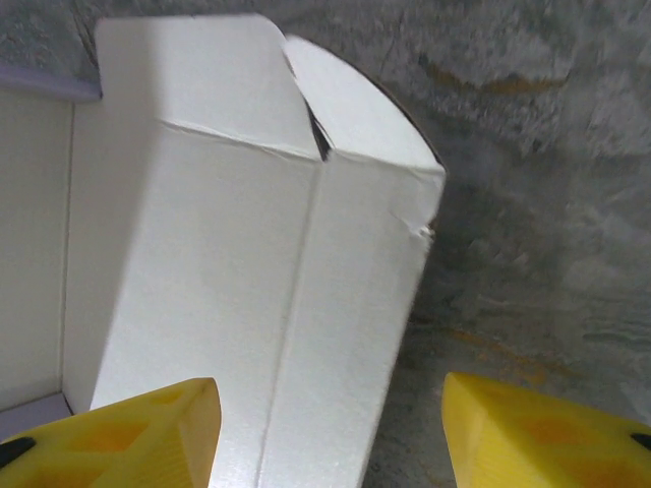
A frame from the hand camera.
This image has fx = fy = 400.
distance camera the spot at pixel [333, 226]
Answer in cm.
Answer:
That's 12.6 centimeters.
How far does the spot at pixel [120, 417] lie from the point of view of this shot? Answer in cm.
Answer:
About 7.2 centimeters.
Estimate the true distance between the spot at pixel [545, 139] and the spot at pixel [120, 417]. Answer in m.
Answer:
I get 0.116 meters.
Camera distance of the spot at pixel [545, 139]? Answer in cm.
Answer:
I'd estimate 10.3 centimeters.
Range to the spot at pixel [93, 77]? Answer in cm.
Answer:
Close to 20.5 centimeters.
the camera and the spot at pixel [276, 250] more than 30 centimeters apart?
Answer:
No
